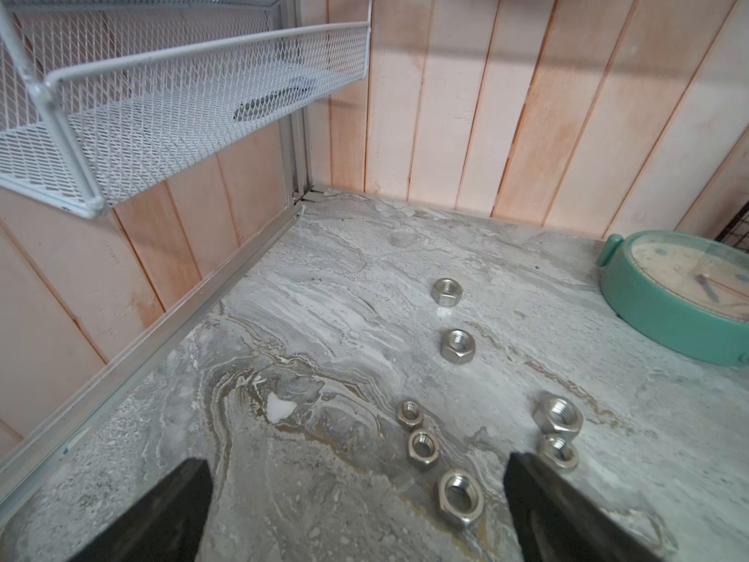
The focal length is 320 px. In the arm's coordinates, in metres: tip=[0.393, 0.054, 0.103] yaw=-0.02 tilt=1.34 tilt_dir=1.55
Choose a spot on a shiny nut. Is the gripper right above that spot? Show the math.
Shiny nut: pixel (558, 418)
Spot straight below the gripper: (355, 552)
Gap right in the picture ≈ 0.130 m
Gap up in the picture ≈ 0.063 m
Picture right, in the arm's axes = (cos(yaw), sin(yaw)) = (cos(-0.02), sin(-0.02)) = (1.000, -0.020)
Picture up, in the arm's axes = (-sin(yaw), cos(yaw)) = (0.020, 1.000)
Move = gap right × picture right + gap up × picture up = 0.130 × (1.000, -0.020) + 0.063 × (0.020, 1.000) = (0.131, 0.060) m
Target = tip + move = (0.393, 0.054) + (0.131, 0.060) = (0.524, 0.114) m
Length of the move = √(0.131² + 0.060²) = 0.144 m
Lined up (within 0.02 m)? 0.144 ≥ 0.02, so no
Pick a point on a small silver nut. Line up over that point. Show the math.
Small silver nut: pixel (446, 287)
Spot straight below the gripper: (355, 552)
Gap right in the picture ≈ 0.083 m
Gap up in the picture ≈ 0.184 m
Picture right, in the arm's axes = (cos(yaw), sin(yaw)) = (cos(-0.02), sin(-0.02)) = (1.000, -0.020)
Picture up, in the arm's axes = (-sin(yaw), cos(yaw)) = (0.020, 1.000)
Move = gap right × picture right + gap up × picture up = 0.083 × (1.000, -0.020) + 0.184 × (0.020, 1.000) = (0.087, 0.182) m
Target = tip + move = (0.393, 0.054) + (0.087, 0.182) = (0.480, 0.236) m
Length of the move = √(0.087² + 0.182²) = 0.202 m
Lined up already (within 0.02 m)? 0.202 ≥ 0.02, so no
